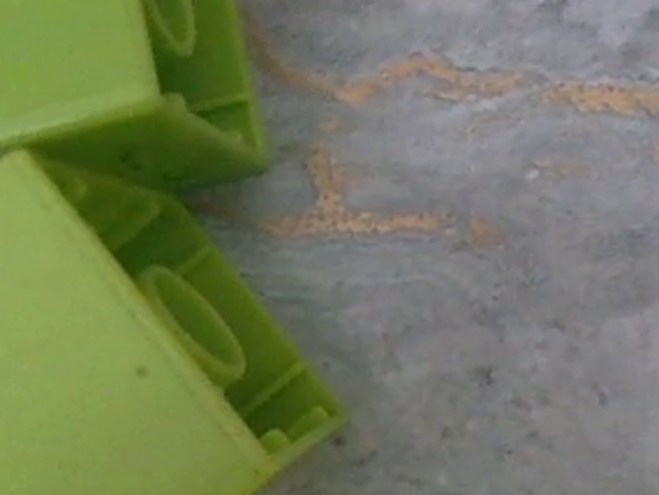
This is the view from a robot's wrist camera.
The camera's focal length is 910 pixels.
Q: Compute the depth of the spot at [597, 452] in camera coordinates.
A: 3.6 inches from the camera.
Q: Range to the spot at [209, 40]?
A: It's about 3.8 inches away.
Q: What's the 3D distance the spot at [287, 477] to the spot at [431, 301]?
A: Best guess: 1.0 inches.
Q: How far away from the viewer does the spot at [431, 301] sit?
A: Roughly 3.8 inches from the viewpoint.
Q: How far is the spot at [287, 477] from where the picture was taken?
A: About 3.9 inches from the camera.
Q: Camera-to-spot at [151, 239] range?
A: That's 3.7 inches.
